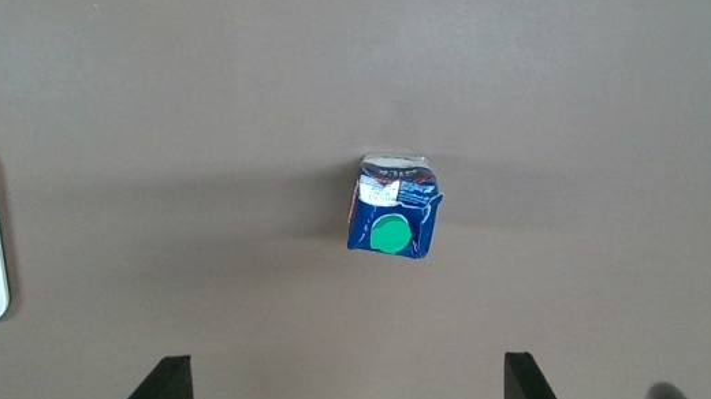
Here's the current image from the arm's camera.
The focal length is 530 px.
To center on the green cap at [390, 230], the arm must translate right.
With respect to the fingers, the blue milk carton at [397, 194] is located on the right.
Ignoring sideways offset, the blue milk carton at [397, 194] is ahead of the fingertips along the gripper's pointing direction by 26.9 centimeters.
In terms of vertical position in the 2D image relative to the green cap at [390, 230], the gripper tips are further down.
